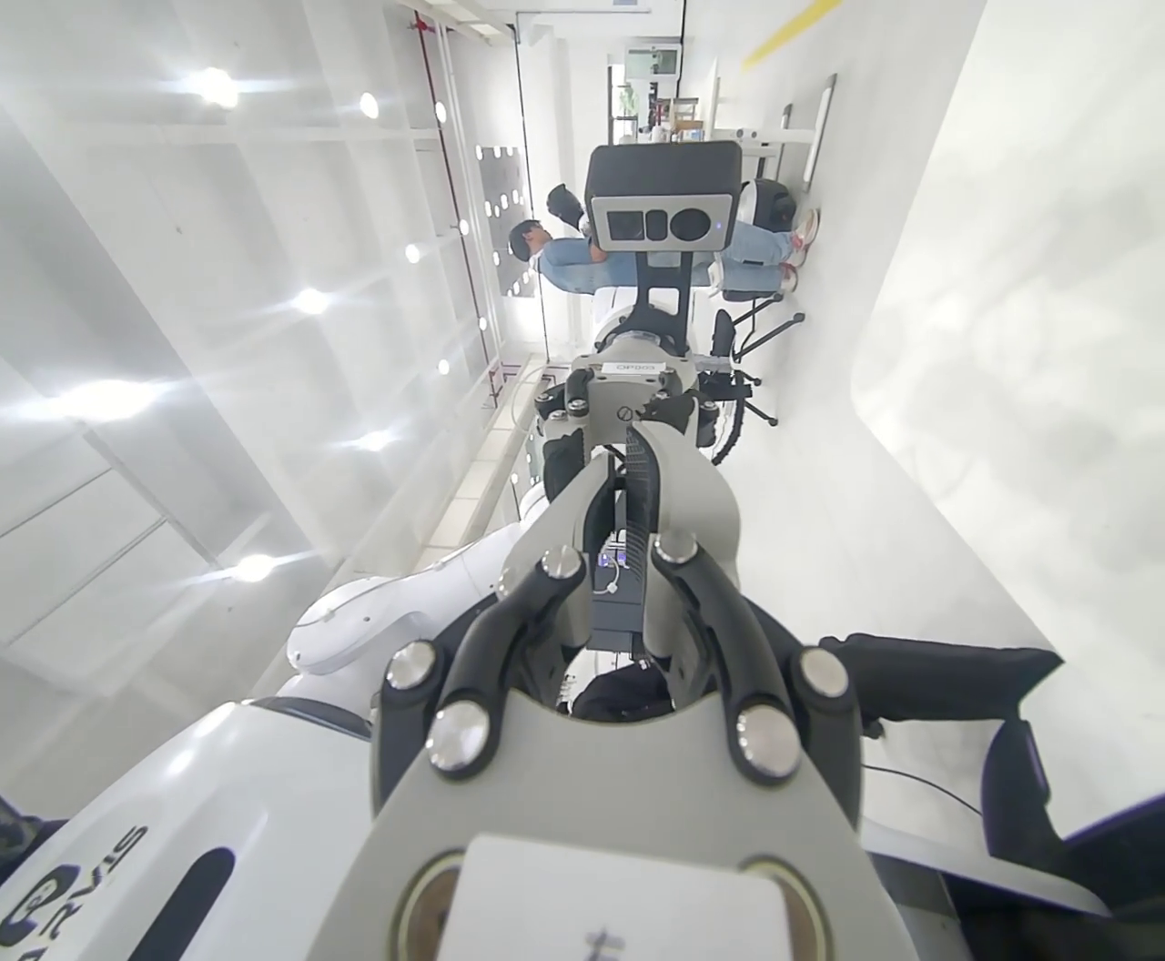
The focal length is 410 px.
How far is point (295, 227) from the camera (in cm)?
383.8
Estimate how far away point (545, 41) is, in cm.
543.4
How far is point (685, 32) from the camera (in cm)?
521.3
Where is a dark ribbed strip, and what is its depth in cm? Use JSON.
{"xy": [640, 509], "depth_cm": 11.7}
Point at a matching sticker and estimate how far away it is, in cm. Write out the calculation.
Location: (628, 908)
Edges: (453, 898), (784, 898)
Size in pixels = 784 − 453 = 331 px
True size ≈ 3.5 cm
Distance = focal length × true size / size in pixels = 410 × 3.5 / 331 = 4.3 cm
